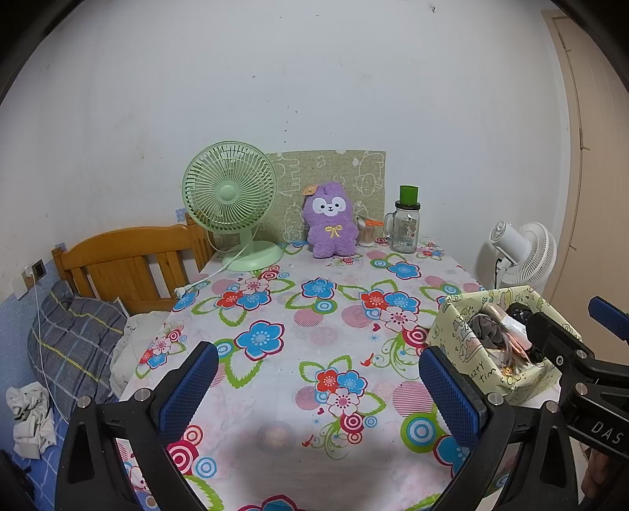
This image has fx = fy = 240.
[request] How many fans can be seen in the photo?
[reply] Two
[request] Out of the purple plush toy at <331, 225> and the green desk fan at <232, 204>, which one is the farther away?
[reply] purple plush toy
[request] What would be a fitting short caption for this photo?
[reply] Robot grippers over a floral-covered table
[request] Order the flowered table at <315, 330> and point <258, 290> by distance to the camera: which is closest?
[reply] flowered table at <315, 330>
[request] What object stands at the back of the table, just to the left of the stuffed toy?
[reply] A green fan
[request] What margin of depth does the wooden bed at <122, 263> have over the green lid at <408, 194>, in cm? Just the number.
[reply] 12.6
